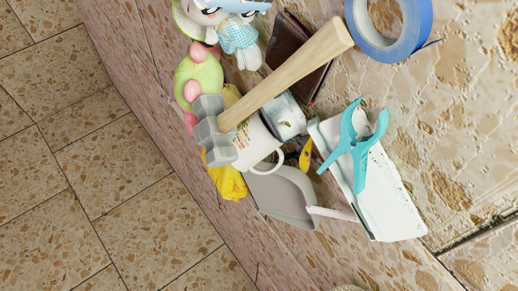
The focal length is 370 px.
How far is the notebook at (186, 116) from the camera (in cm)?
99.0
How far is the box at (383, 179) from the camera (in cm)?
52.5
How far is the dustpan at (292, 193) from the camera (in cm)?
70.3
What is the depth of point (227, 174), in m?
0.78
